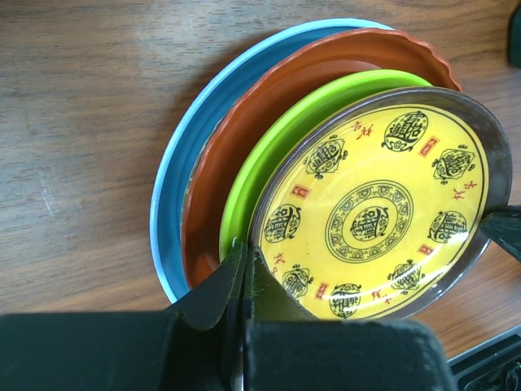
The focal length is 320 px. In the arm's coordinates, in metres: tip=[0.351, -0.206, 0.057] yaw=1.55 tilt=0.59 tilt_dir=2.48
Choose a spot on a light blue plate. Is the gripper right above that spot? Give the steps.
Light blue plate: pixel (175, 163)
Where the gripper would land: (222, 213)
Error right in the picture ≈ -0.028 m
Error up in the picture ≈ 0.041 m
Picture right, in the arm's axes = (cos(yaw), sin(yaw)) = (cos(1.55), sin(1.55)) = (0.021, 1.000)
Picture up, in the arm's axes = (-sin(yaw), cos(yaw)) = (-1.000, 0.021)
Move = error right × picture right + error up × picture up = -0.028 × (0.021, 1.000) + 0.041 × (-1.000, 0.021) = (-0.042, -0.027) m
New position = tip + move = (0.351, -0.206) + (-0.042, -0.027) = (0.309, -0.233) m
Length of the move = √((-0.042)² + (-0.027)²) = 0.050 m
Lined up (within 0.02 m)? 0.050 ≥ 0.02, so no
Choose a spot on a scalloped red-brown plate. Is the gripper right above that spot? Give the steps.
Scalloped red-brown plate: pixel (236, 138)
Where the gripper would land: (222, 213)
Error right in the picture ≈ -0.005 m, after correcting for the viewing angle (in raw pixels, the point is right of the landing spot)
Error up in the picture ≈ 0.053 m
Picture right, in the arm's axes = (cos(yaw), sin(yaw)) = (cos(1.55), sin(1.55)) = (0.021, 1.000)
Picture up, in the arm's axes = (-sin(yaw), cos(yaw)) = (-1.000, 0.021)
Move = error right × picture right + error up × picture up = -0.005 × (0.021, 1.000) + 0.053 × (-1.000, 0.021) = (-0.053, -0.004) m
New position = tip + move = (0.351, -0.206) + (-0.053, -0.004) = (0.298, -0.210) m
Length of the move = √((-0.053)² + (-0.004)²) = 0.053 m
Lined up (within 0.02 m)? 0.053 ≥ 0.02, so no
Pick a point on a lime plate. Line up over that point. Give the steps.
Lime plate: pixel (269, 155)
Where the gripper would land: (222, 213)
Error right in the picture ≈ 0.006 m
Error up in the picture ≈ 0.047 m
Picture right, in the arm's axes = (cos(yaw), sin(yaw)) = (cos(1.55), sin(1.55)) = (0.021, 1.000)
Picture up, in the arm's axes = (-sin(yaw), cos(yaw)) = (-1.000, 0.021)
Move = error right × picture right + error up × picture up = 0.006 × (0.021, 1.000) + 0.047 × (-1.000, 0.021) = (-0.047, 0.007) m
New position = tip + move = (0.351, -0.206) + (-0.047, 0.007) = (0.304, -0.199) m
Length of the move = √((-0.047)² + 0.007²) = 0.048 m
Lined up before moving (within 0.02 m)? 0.048 ≥ 0.02, so no
